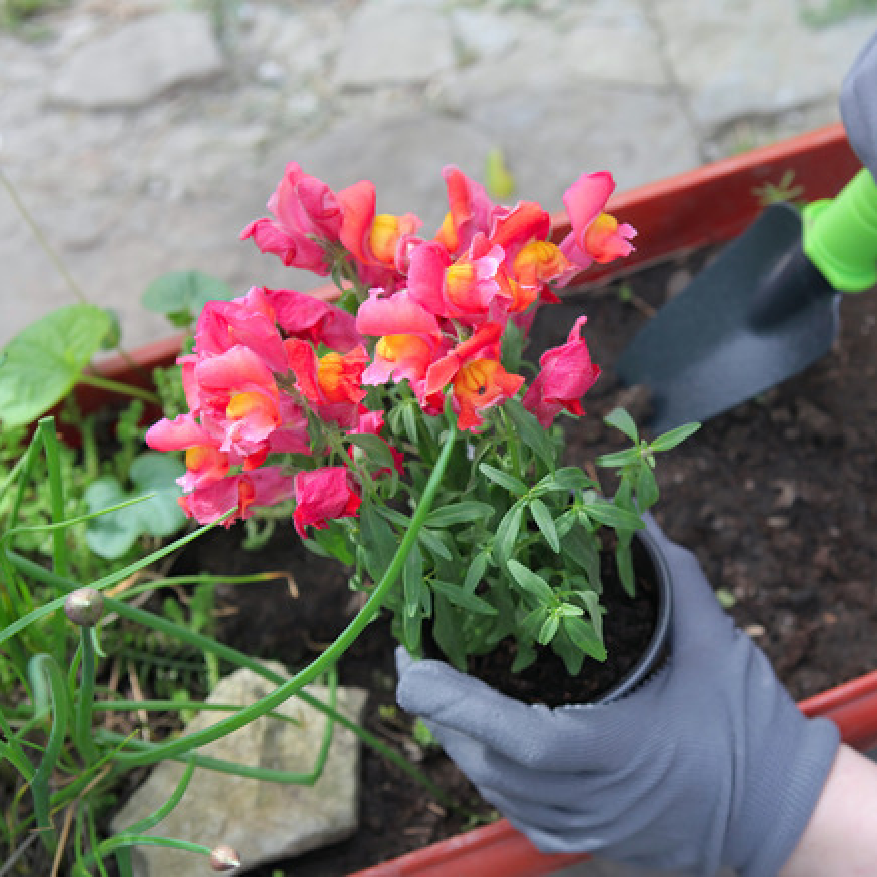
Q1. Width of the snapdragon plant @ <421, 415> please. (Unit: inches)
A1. 7.5 inches

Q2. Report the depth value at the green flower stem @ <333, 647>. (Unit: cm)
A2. 50.3 centimeters

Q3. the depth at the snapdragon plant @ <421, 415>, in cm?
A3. 56.4 centimeters

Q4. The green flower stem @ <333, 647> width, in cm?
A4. 0.5 centimeters

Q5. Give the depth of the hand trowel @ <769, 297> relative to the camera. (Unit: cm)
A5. 75.0 centimeters

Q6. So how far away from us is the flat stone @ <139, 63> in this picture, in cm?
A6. 105.4 centimeters

